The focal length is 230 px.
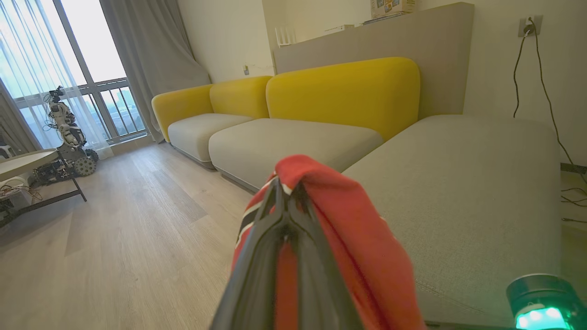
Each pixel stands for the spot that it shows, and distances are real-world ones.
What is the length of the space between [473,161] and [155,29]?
12.261 feet

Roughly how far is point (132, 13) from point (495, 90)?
153.14 inches

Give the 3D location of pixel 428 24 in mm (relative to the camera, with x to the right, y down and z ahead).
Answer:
(728, -706, 1156)

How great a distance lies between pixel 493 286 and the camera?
0.343 meters

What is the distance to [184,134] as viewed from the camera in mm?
2078

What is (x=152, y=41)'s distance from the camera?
116.26 inches

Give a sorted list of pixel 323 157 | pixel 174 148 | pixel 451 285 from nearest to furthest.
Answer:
pixel 451 285 → pixel 323 157 → pixel 174 148

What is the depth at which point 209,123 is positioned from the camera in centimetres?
196.4

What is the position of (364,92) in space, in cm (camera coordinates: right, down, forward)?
(39.8, -35.6, 121.3)

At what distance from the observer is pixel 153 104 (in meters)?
2.604

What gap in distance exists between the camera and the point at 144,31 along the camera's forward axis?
289.5 cm

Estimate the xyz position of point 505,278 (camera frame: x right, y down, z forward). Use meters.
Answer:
(0.351, 0.198, 0.345)

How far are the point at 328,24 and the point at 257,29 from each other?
0.701 metres

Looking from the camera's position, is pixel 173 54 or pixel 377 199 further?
pixel 173 54

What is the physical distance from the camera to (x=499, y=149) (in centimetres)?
70.8

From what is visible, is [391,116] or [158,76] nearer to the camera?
[391,116]

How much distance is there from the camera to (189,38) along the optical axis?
10.811 feet

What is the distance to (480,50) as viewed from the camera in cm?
113.8

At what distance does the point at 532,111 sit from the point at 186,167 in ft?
8.116

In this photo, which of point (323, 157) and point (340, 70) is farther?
point (340, 70)

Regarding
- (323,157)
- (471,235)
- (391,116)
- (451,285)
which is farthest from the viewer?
(391,116)

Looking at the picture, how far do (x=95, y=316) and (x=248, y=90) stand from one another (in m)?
1.785

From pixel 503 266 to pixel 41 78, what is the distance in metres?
4.107
